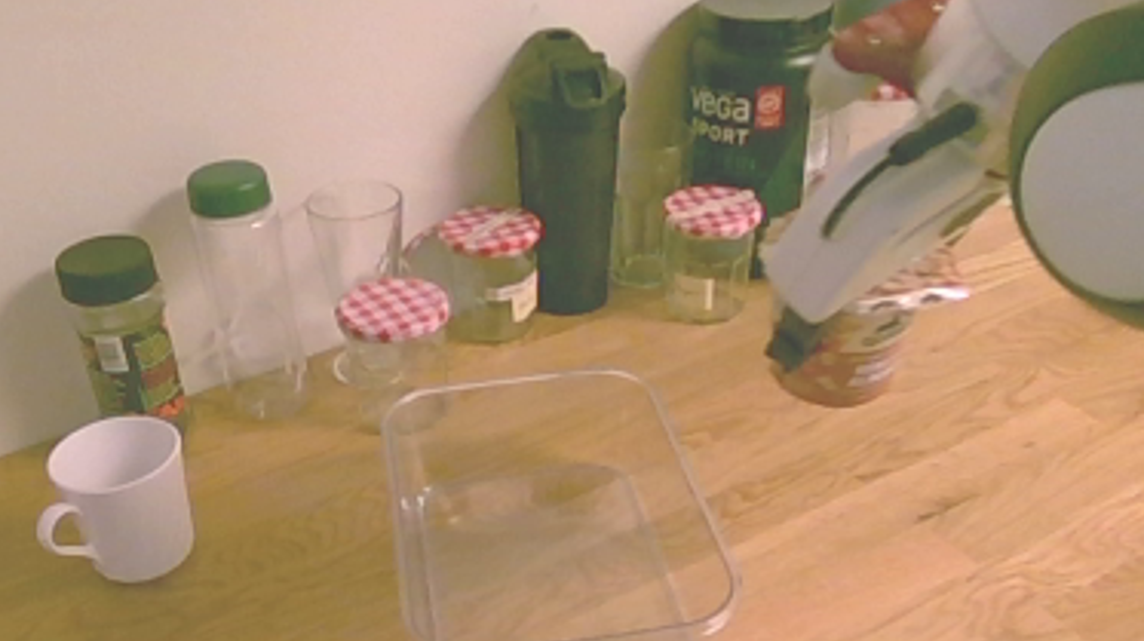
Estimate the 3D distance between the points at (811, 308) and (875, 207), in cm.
5.8
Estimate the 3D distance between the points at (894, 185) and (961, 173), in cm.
3.4
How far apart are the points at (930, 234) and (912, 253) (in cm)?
1.1
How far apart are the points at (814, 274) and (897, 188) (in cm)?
5.1
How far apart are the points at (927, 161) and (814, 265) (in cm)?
6.1
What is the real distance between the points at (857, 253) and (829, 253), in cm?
1.3
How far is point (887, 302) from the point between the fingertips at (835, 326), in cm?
3.6
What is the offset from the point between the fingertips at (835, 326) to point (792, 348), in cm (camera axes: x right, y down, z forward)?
-3.1, 1.5, -3.0
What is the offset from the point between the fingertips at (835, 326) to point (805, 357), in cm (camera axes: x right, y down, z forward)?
-2.6, 2.1, -3.5
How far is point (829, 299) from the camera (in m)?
0.527
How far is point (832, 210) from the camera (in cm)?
50.3
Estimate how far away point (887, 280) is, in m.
0.676
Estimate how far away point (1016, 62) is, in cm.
46.6
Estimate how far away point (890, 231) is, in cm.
49.6
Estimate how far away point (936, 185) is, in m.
0.495
